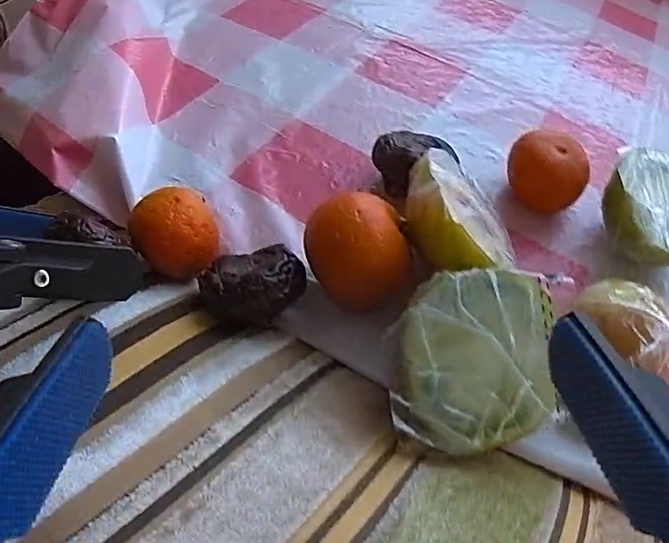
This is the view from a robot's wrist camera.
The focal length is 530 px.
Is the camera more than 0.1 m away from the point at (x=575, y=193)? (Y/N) Y.
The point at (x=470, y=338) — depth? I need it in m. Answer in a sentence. The distance between the lens and the point at (x=470, y=338) is 0.167 m.
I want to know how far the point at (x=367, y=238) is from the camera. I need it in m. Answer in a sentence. The z-distance from the camera to the point at (x=367, y=238) is 0.186 m.
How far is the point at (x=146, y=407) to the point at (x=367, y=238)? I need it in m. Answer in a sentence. The vector from the point at (x=146, y=407) to the point at (x=367, y=238) has a length of 0.094 m.
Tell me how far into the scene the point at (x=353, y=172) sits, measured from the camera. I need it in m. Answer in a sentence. From where the picture was taken, the point at (x=353, y=172) is about 0.257 m away.
